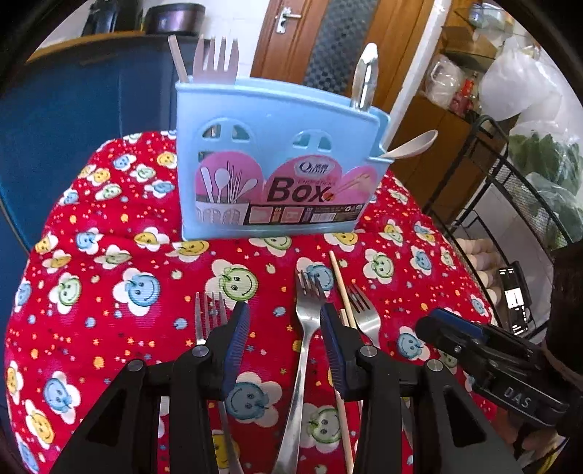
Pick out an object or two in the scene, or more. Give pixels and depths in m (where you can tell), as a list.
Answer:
- wooden door (328, 37)
- red smiley tablecloth (109, 291): 0.129 m
- light blue utensil box (269, 164): 0.148 m

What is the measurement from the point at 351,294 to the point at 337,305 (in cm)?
2.1

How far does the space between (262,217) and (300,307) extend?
0.268ft

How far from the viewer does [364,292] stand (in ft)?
0.658

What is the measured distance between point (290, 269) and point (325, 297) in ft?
0.123

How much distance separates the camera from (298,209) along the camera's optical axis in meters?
0.193

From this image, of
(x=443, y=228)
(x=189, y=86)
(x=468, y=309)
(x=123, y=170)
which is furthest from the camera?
(x=443, y=228)

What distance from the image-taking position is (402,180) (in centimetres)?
101.4

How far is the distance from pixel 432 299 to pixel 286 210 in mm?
186

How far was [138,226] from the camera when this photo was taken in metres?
0.193

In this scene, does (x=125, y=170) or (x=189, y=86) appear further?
(x=125, y=170)

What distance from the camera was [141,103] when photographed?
552mm

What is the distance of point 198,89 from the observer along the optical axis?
0.099 metres

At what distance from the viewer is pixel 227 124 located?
12.2cm

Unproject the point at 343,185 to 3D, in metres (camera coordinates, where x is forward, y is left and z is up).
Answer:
(0.185, -0.049, 0.056)

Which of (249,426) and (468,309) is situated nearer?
(249,426)

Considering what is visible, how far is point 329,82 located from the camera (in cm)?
101.4

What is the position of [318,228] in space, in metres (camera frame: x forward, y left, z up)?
(0.223, -0.032, 0.021)
